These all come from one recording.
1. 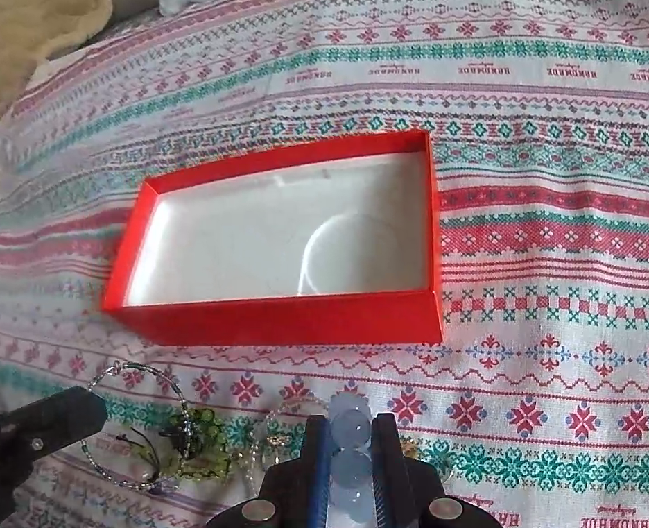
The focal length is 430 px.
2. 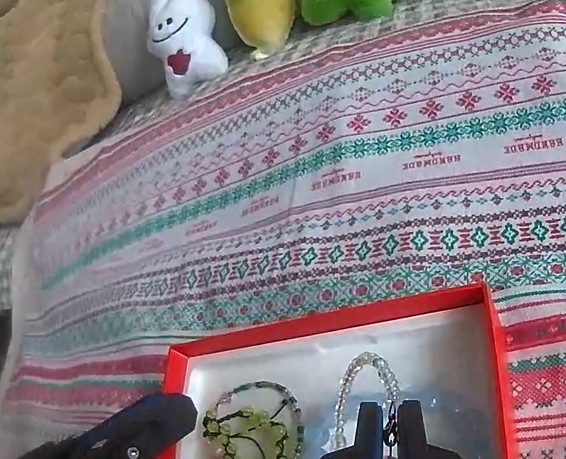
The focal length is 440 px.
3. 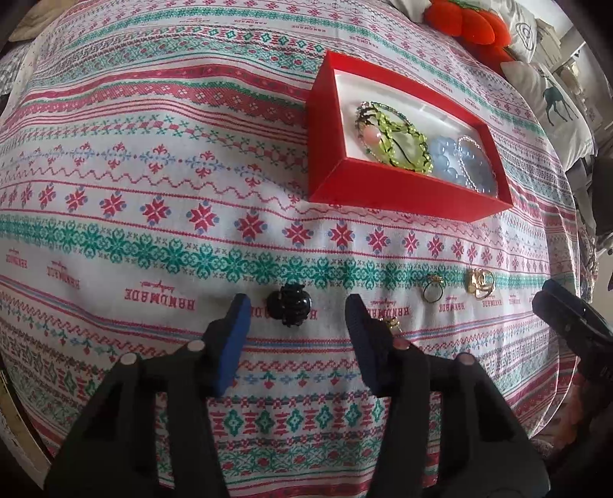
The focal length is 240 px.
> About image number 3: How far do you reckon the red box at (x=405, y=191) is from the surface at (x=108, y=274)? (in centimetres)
17.9
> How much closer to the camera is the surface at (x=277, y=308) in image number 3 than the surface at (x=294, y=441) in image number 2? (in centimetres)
6.4
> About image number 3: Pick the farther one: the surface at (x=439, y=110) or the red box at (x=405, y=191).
surface at (x=439, y=110)
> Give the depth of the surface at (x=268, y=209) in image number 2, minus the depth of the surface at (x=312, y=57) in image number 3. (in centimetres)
17.7
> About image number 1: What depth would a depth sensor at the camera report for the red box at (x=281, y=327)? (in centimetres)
20.2
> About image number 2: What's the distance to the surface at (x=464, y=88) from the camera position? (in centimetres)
29.7
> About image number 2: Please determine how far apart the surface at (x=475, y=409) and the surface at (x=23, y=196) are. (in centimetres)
99.7
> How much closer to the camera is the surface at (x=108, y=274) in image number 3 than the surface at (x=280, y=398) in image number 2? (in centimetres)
10.9
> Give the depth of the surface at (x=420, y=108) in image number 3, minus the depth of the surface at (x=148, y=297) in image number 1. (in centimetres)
-8.2
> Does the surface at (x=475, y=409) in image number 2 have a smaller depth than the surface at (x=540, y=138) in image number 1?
Yes.
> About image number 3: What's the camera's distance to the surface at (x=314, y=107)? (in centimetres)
14.7
